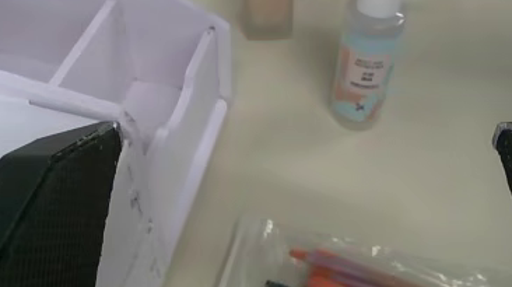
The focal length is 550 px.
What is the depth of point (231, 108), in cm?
35.0
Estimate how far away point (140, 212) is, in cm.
20.7
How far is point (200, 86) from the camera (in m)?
0.273
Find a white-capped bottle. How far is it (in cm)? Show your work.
Location: (374, 21)
Edges: (342, 39), (398, 50)
Apparent span = √((398 − 342)² + (50 − 39)²) = 57 px
Actual span ≈ 3.0 cm
Depth = focal length × actual span / apparent span = 550 × 3.0 / 57 = 28.9 cm
